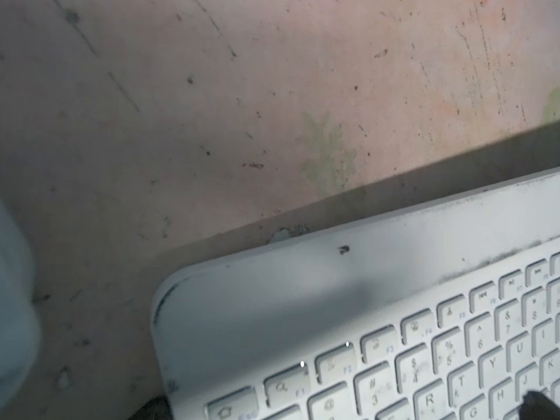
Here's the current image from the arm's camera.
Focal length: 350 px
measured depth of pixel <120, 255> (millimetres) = 96
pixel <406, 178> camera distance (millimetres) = 127
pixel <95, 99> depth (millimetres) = 90
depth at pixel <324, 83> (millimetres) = 109
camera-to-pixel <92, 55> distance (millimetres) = 88
